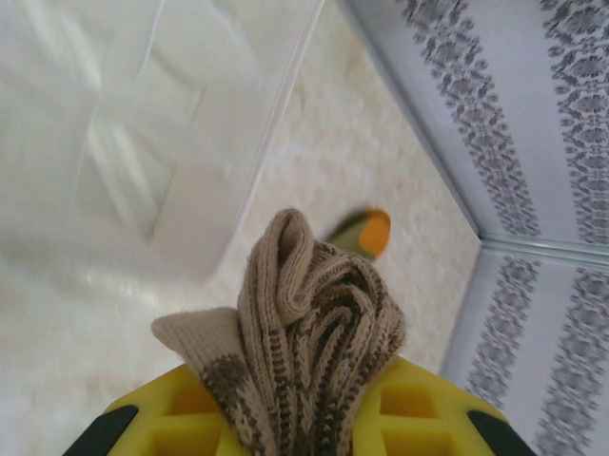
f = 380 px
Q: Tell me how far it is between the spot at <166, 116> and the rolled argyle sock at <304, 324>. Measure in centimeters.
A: 25.8 centimeters
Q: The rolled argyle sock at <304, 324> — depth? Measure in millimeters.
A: 75 millimeters
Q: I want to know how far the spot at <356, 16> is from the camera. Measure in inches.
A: 17.4 inches
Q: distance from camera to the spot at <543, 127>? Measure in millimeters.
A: 498 millimeters
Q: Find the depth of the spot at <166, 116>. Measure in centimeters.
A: 28.6 centimeters
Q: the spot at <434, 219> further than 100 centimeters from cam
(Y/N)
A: N
